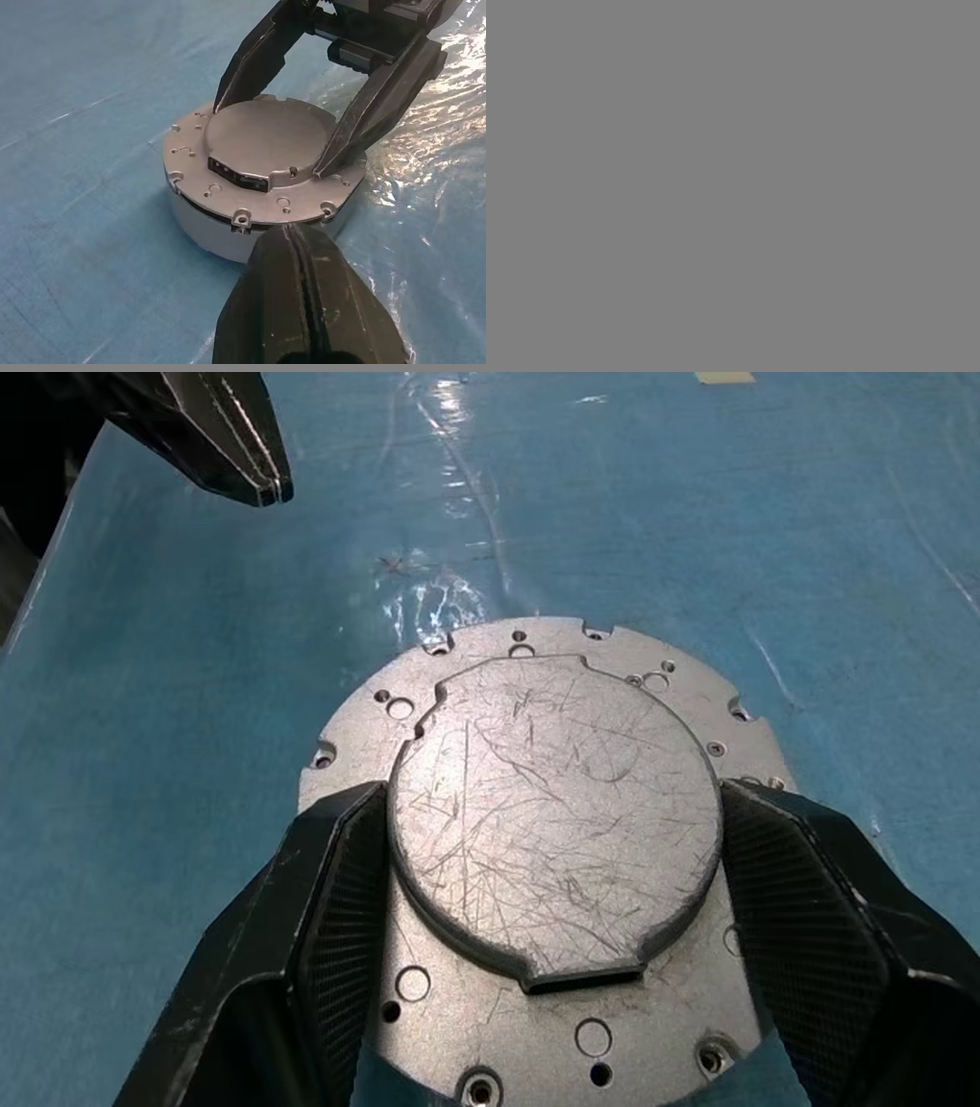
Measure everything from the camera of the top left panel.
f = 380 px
(1) pixel (x=466, y=35) further from lens than pixel (x=436, y=25)
a: No
b: Yes
Solution: b
(2) What distance is the motor housing at (x=225, y=227) from the camera at?
a: 40 centimeters
b: 25 centimeters
c: 15 centimeters
d: 10 centimeters
Solution: c
(3) Pixel (x=424, y=316) is how far from the camera?
a: 9 centimeters
b: 16 centimeters
c: 6 centimeters
d: 27 centimeters
Solution: b
(4) What's the z-distance of pixel (x=381, y=88) from the camera?
a: 58 centimeters
b: 31 centimeters
c: 16 centimeters
d: 109 centimeters
Solution: c
(5) how far is it the motor housing at (x=225, y=227) to pixel (x=378, y=325)
a: 5 centimeters
b: 1 centimeter
c: 10 centimeters
d: 2 centimeters
Solution: c
(6) How far away from the viewer does pixel (x=373, y=9) sit?
a: 39 centimeters
b: 26 centimeters
c: 17 centimeters
d: 58 centimeters
Solution: c
(7) Estimate the distance between the camera and pixel (x=378, y=325).
a: 4 centimeters
b: 6 centimeters
Solution: b
